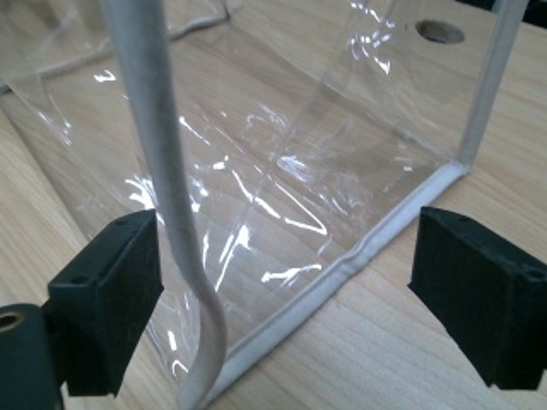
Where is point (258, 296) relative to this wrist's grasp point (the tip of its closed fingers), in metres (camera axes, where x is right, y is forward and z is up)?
(-0.010, 0.053, -0.032)

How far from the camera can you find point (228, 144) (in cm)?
22.7

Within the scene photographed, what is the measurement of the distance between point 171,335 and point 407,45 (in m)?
0.31

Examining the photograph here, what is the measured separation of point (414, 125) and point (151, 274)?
223 mm

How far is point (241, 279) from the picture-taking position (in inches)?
6.71

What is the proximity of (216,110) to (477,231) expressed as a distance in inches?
7.79

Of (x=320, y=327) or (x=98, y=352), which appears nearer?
(x=98, y=352)

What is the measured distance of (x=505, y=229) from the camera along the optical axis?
206mm

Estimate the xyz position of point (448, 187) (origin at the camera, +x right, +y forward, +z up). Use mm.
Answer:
(103, 223, 11)

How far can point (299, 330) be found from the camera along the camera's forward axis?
0.520 ft

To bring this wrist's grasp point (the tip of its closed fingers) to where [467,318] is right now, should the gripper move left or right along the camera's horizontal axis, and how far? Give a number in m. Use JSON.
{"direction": "right", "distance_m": 0.036}

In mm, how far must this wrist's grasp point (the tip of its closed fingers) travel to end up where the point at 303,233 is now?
79

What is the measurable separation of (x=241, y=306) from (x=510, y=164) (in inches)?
7.66

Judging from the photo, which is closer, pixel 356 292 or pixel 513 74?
pixel 356 292

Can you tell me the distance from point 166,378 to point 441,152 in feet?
0.68

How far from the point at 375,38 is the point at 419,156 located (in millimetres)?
151

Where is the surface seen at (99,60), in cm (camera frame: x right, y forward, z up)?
(-13.1, 27.2, 10.9)

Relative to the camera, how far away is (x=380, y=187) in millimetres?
217

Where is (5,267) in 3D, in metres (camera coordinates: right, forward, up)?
(-0.121, 0.161, -0.028)

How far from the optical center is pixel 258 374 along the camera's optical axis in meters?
0.14

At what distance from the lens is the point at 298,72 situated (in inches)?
11.24

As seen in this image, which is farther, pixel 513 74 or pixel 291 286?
pixel 513 74

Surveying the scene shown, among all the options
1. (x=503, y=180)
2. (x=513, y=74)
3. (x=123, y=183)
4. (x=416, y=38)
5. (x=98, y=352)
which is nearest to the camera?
(x=98, y=352)

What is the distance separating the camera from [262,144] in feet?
0.76

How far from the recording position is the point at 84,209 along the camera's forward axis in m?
0.19

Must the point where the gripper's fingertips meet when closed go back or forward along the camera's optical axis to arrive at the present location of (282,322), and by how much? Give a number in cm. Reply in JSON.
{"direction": "forward", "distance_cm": 4.7}

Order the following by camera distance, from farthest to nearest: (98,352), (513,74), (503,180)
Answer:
(513,74), (503,180), (98,352)
